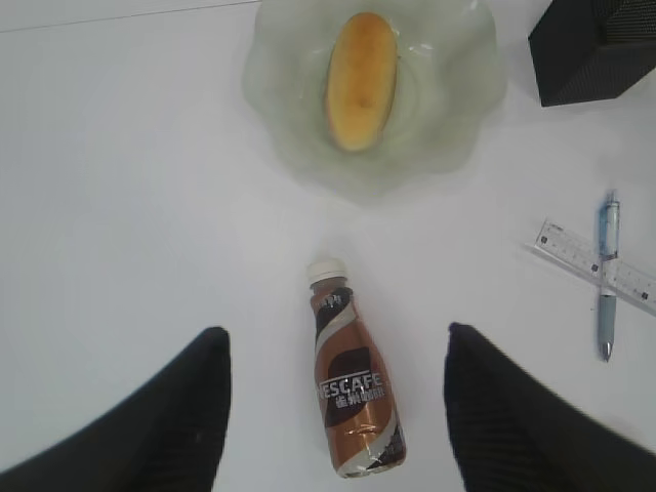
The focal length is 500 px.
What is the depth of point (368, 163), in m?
0.451
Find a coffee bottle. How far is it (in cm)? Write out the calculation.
Pixel: (349, 371)
Edges: (315, 374), (382, 359)
Apparent size = √((382 − 315)² + (374 − 359)²) = 69 px
Actual size ≈ 5.4 cm
Depth = focal length × actual size / apparent size = 500 × 5.4 / 69 = 39.1 cm
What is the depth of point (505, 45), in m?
0.483
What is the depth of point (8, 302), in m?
0.448
